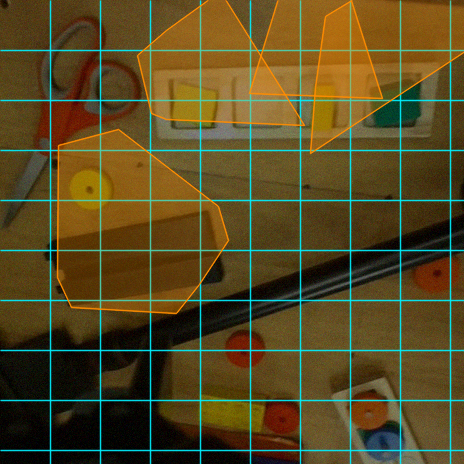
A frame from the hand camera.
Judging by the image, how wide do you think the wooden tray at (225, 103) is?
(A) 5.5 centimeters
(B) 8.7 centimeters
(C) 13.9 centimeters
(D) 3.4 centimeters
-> (A)
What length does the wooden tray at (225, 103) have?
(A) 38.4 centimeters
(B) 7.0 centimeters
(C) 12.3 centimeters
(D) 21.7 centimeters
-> (D)
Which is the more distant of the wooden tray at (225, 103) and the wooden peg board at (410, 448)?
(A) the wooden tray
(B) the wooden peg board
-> (B)
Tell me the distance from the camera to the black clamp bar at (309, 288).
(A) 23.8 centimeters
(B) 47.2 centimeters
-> (B)
